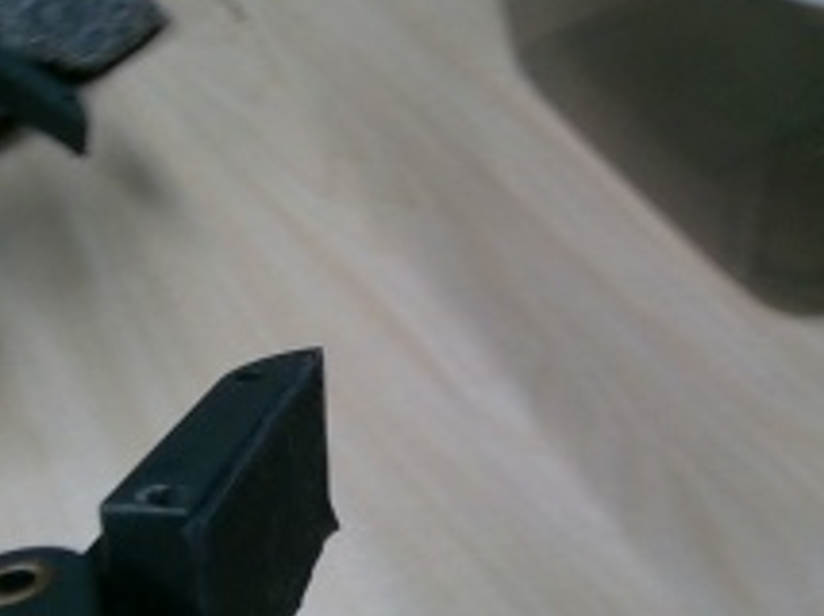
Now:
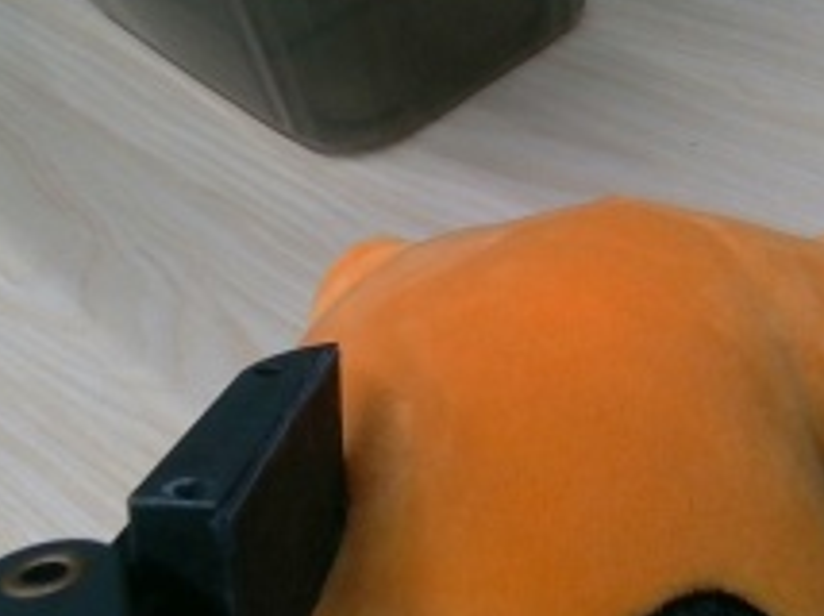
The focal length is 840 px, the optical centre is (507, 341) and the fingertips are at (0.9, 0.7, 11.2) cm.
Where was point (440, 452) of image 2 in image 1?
out of view
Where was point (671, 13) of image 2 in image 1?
out of view
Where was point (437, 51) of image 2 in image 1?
out of view
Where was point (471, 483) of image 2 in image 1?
out of view
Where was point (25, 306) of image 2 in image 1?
[482, 408]
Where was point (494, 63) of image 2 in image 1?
out of view
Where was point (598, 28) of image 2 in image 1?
out of view
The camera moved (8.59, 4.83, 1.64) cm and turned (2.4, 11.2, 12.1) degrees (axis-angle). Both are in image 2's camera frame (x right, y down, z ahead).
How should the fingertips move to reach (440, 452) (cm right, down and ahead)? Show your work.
In image 1: out of view, so can't triangulate
Depth ~ 10.2 cm
Right of the camera = (x - centre x) * depth / focal length = (440 - 507) * 10.2 / 840 = -0.8 cm
Down from the camera = (y - centre y) * depth / focal length = (452 - 341) * 10.2 / 840 = 1.3 cm
From the fingertips = (right, down, depth) - fingertips = (-0.8, 1.3, 10.2) - (0.9, 0.7, 11.2) = (-1.7, 0.6, -1.0) cm
Would closing now pinch that exact spot? yes
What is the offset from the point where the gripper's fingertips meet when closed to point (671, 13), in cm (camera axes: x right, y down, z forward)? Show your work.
In image 1: out of view, so can't triangulate
Depth ~ 30.5 cm
Right of the camera = (x - centre x) * depth / focal length = (671 - 507) * 30.5 / 840 = 6.0 cm
Down from the camera = (y - centre y) * depth / focal length = (13 - 341) * 30.5 / 840 = -11.9 cm
From the fingertips = (right, down, depth) - fingertips = (6.0, -11.9, 30.5) - (0.9, 0.7, 11.2) = (5.1, -12.6, 19.3) cm
Would closing now pinch that exact spot? no
